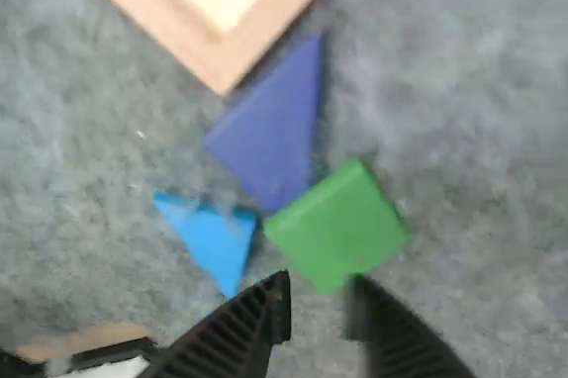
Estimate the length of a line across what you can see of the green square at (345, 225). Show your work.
True size: about 3.7 cm
Edge pixels: (290, 264), (385, 198)
Size in pixels = sqrt((385 - 290)^2 + (264 - 198)^2) = 116 px
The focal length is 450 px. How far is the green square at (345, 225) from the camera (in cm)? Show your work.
Distance from the camera = focal length * true size / size in pixels = 450 * 3.7 / 116 = 14.4 cm
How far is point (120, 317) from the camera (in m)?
0.17
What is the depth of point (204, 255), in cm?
15.0
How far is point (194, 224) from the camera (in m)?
0.14
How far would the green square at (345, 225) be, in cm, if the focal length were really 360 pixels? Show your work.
Distance from the camera = focal length * true size / size in pixels = 360 * 3.7 / 116 = 11.5 cm
